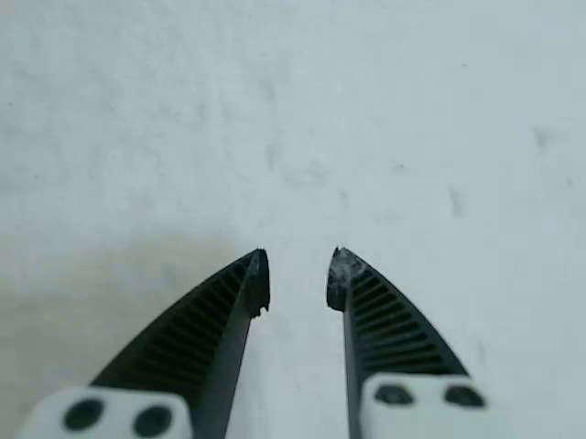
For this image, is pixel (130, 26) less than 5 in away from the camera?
no
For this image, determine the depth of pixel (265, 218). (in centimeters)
18.0 cm
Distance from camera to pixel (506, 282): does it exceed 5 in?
yes
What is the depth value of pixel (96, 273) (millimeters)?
157 mm
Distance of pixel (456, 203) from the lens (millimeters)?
217 mm
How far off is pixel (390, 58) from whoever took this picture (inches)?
9.0 in
